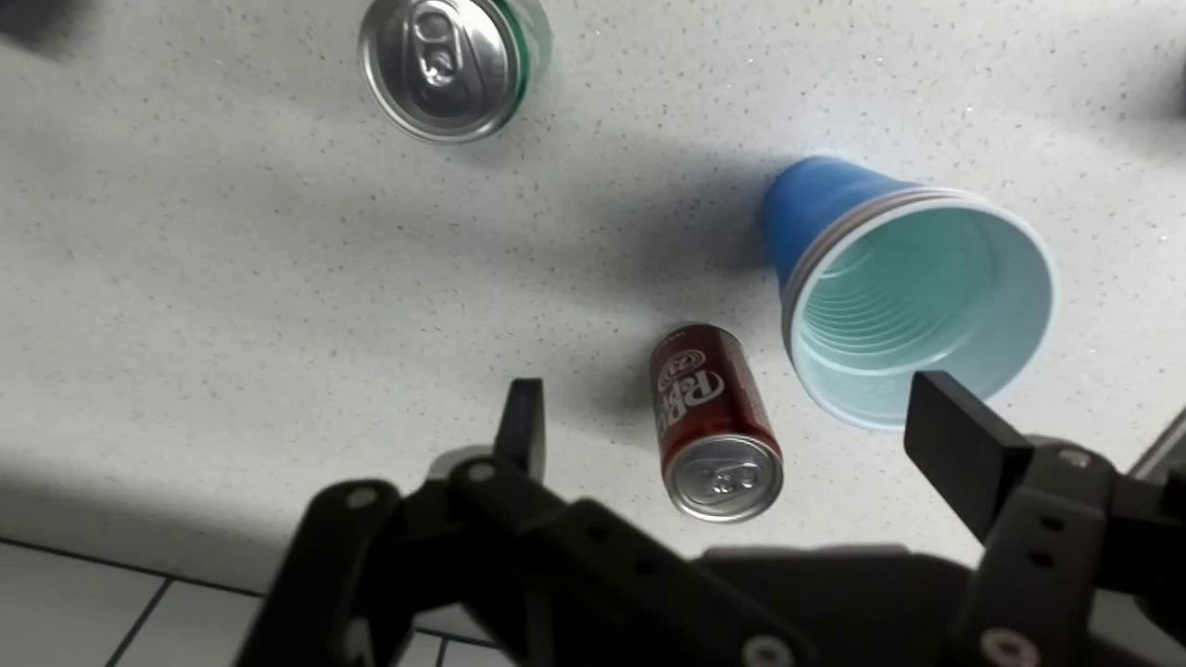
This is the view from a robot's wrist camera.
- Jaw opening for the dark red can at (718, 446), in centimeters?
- 5.4 centimeters wide.
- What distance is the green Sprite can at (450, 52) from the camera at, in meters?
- I'd estimate 0.226 meters.
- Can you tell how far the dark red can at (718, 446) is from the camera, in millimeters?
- The dark red can at (718, 446) sits about 308 millimeters away.
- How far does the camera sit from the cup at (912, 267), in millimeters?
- Close to 308 millimeters.
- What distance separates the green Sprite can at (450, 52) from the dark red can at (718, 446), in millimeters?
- Estimated: 196 millimeters.
